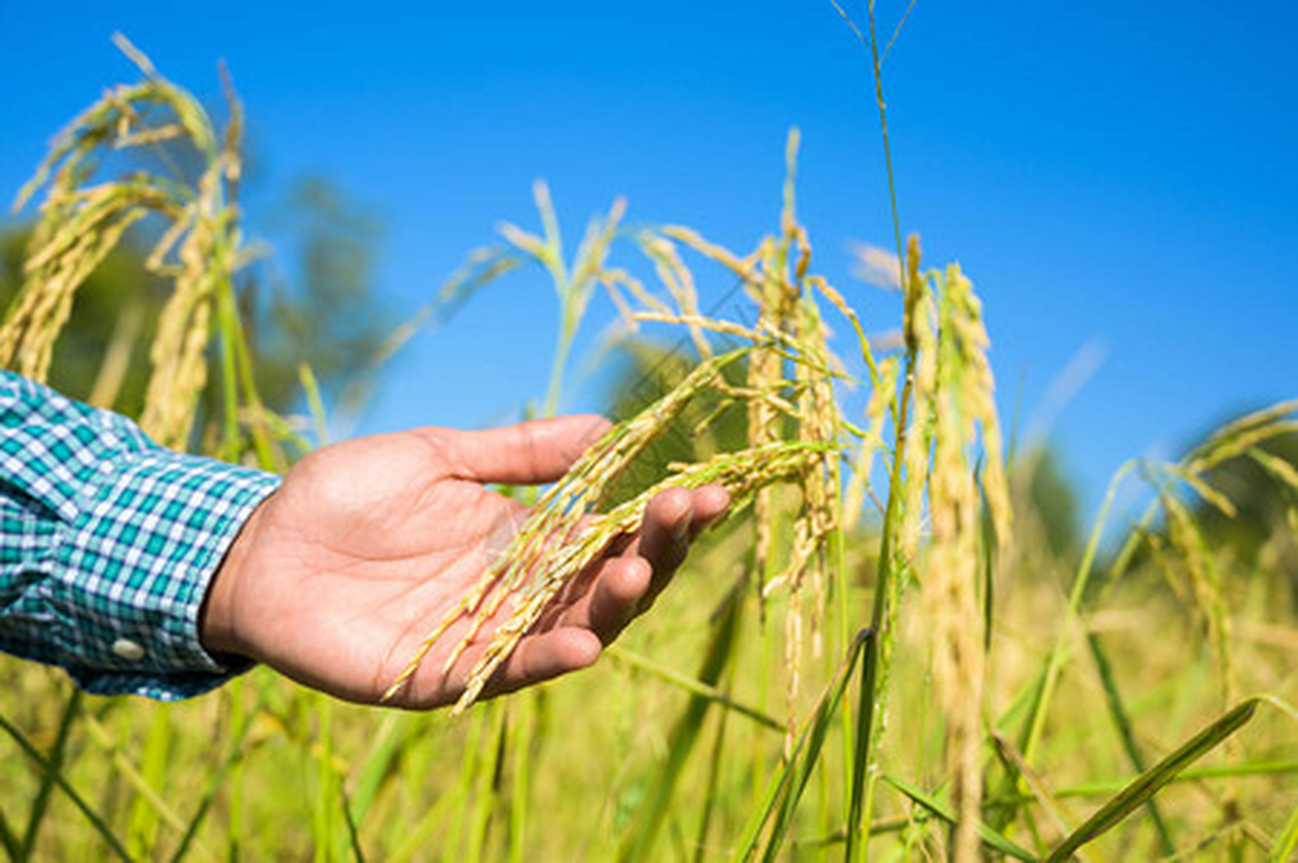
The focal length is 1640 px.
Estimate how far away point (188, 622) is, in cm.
59.1
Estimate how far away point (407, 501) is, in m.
0.570
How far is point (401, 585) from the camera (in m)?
0.556
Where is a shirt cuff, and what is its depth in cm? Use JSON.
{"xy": [151, 573], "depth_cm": 59.5}
